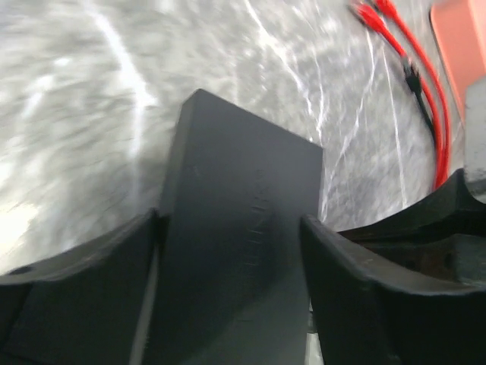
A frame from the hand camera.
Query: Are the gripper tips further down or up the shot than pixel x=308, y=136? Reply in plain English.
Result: The gripper tips are further down in the shot.
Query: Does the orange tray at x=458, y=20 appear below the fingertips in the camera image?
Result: No.
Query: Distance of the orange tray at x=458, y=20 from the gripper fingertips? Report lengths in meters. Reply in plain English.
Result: Straight-line range from the fingertips to the orange tray at x=458, y=20: 0.369 meters.
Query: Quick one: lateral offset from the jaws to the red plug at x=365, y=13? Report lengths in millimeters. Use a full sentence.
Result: The left/right displacement of the red plug at x=365, y=13 relative to the tool tip is 124 millimeters to the right.
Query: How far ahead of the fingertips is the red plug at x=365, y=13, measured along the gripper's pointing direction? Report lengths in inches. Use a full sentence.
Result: To be level with the red plug at x=365, y=13, the gripper must still advance 9.1 inches.
